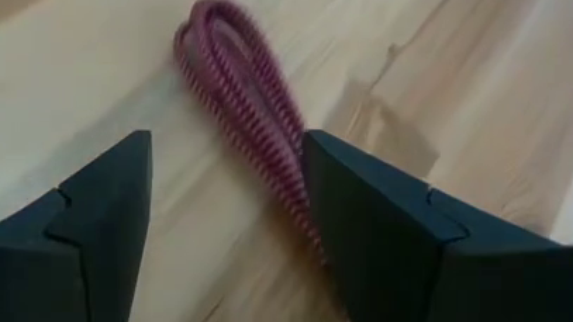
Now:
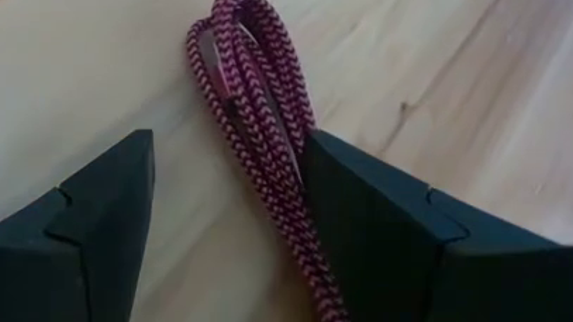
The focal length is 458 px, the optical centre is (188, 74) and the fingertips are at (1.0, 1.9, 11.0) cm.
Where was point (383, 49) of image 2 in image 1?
[372, 5]
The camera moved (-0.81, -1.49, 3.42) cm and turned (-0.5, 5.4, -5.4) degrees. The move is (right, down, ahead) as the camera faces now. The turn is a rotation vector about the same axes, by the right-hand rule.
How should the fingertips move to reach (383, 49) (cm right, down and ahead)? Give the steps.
Same point in image 1: (372, 5)
Lens distortion: small
With the camera's turn undone = (372, 5) rotated by (0.5, -5.4, 5.4) degrees = (329, 18)
Parallax in x = 329 - 383 = -54 px
Pixels from centre = 329 - 188 = 141 px
Depth = (focal length * move right - pixels from centre * move ahead) / parallax = (458 * (-0.81) - 141 * 3.42) / (-54) = (-370.98 - 482.22) / (-54) = -853.2 / (-54) = 15.8 cm
Right of the camera = (x - centre x) * depth / focal length = (383 - 188) * 15.8 / 458 = 6.7 cm
Down from the camera = (y - centre y) * depth / focal length = (49 - 74) * 15.8 / 458 = -0.9 cm
From the fingertips = (right, down, depth) - fingertips = (6.7, -0.9, 15.8) - (1.0, 1.9, 11.0) = (5.7, -2.8, 4.8) cm
Between the fingers? no
